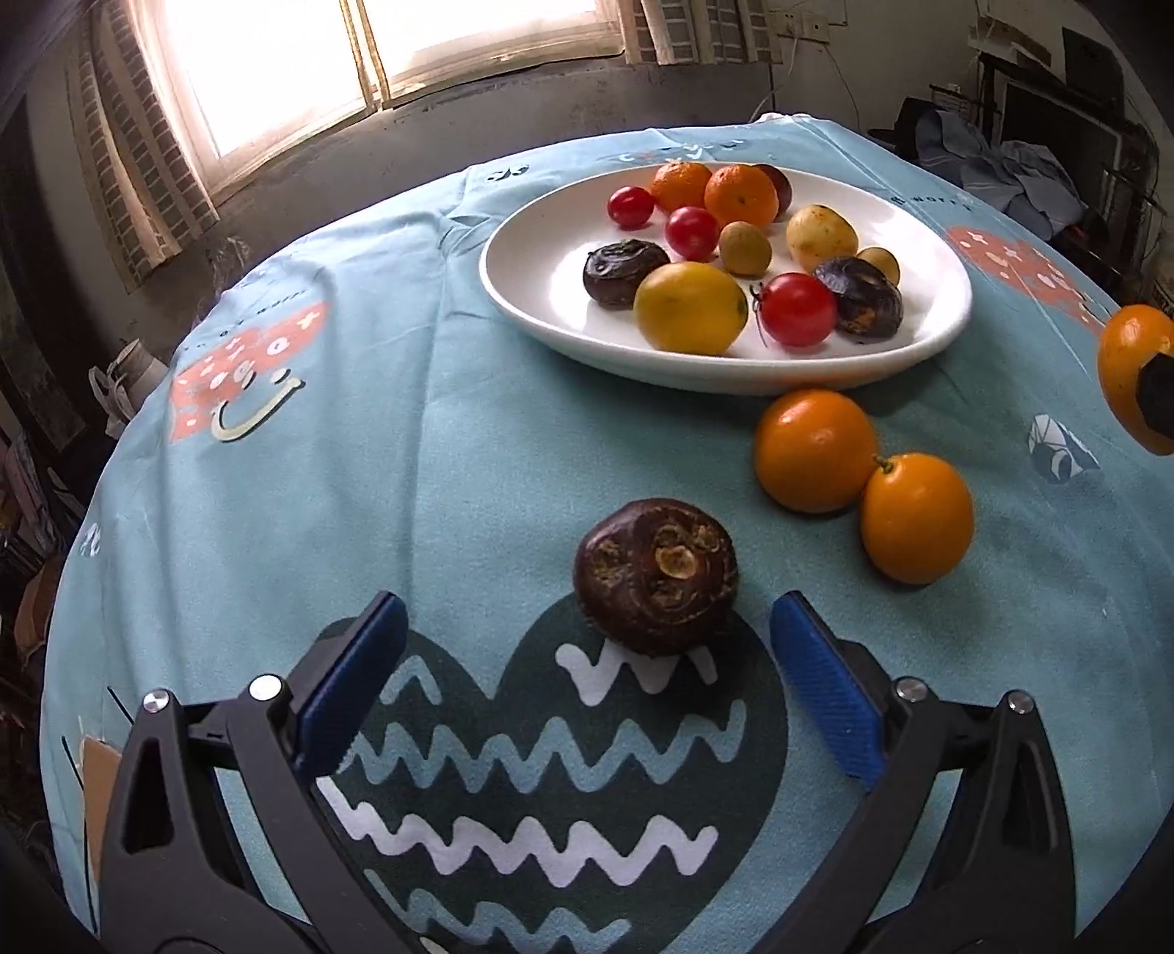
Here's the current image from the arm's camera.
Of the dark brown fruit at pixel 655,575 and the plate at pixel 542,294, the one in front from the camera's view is the dark brown fruit.
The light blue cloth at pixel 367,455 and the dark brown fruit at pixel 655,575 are 0.131 m apart.
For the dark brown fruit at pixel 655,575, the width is 0.042 m.
